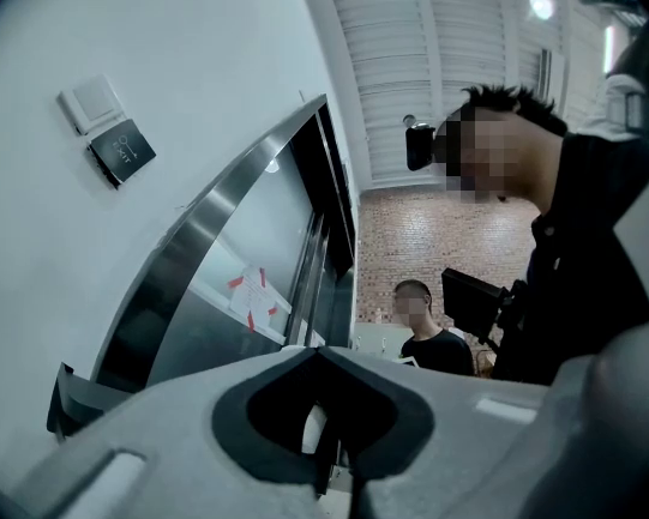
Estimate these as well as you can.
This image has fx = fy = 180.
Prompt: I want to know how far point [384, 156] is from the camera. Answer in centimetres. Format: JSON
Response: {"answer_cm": 444.5}

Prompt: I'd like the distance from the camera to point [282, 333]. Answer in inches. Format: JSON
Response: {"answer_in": 38.9}

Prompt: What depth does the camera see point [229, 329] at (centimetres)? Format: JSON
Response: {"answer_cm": 61.6}

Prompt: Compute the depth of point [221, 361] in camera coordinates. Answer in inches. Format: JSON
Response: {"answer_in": 21.6}

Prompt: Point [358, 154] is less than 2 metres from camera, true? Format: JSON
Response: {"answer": false}

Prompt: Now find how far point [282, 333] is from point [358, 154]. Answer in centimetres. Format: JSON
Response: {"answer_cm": 464.1}

